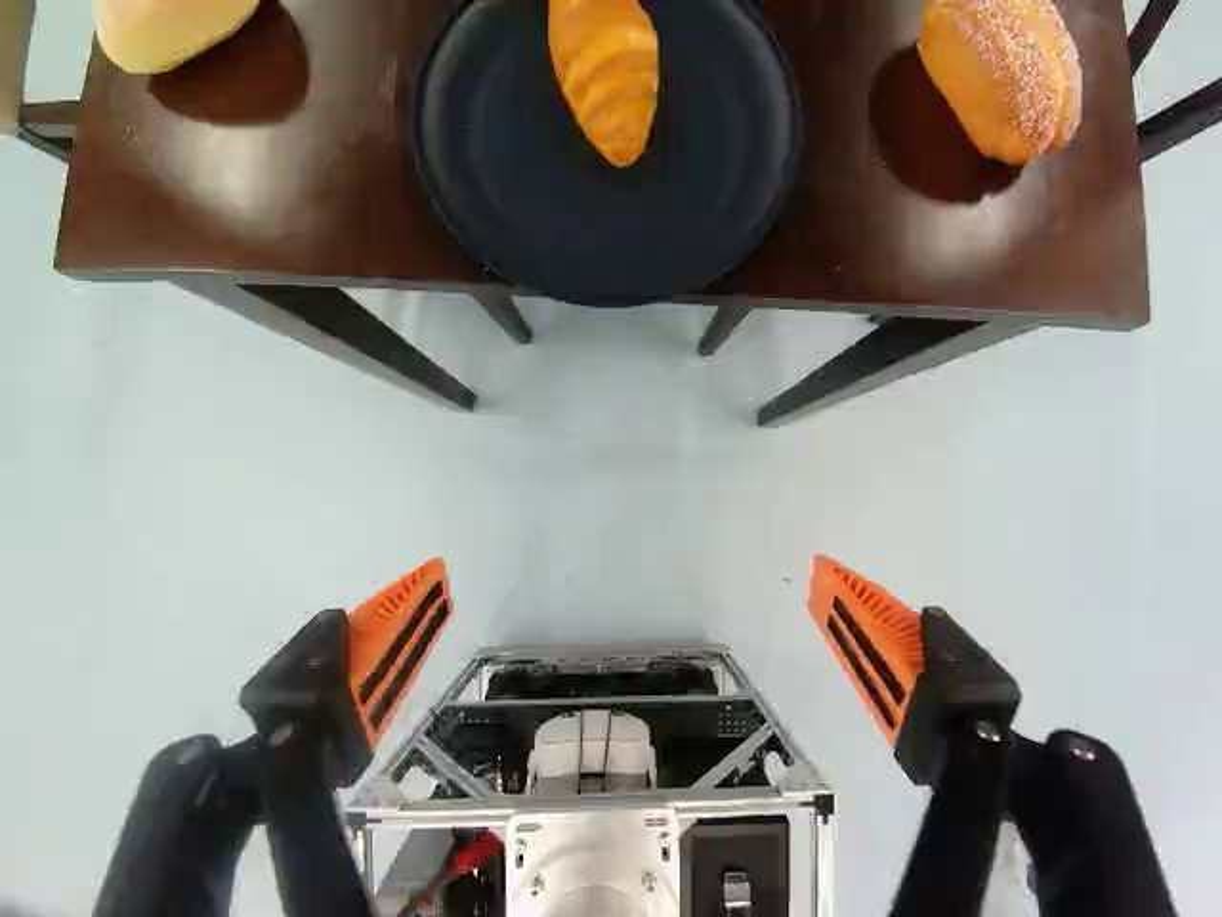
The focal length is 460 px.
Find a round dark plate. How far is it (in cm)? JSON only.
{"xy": [736, 182], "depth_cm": 31.5}
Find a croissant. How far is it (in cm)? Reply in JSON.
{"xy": [608, 79], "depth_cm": 27.5}
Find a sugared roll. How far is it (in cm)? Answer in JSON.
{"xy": [1011, 73], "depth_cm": 27.5}
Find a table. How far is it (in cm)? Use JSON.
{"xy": [251, 213], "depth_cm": 30.6}
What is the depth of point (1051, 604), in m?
1.05
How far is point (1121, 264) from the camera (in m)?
0.33
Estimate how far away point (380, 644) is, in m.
0.13
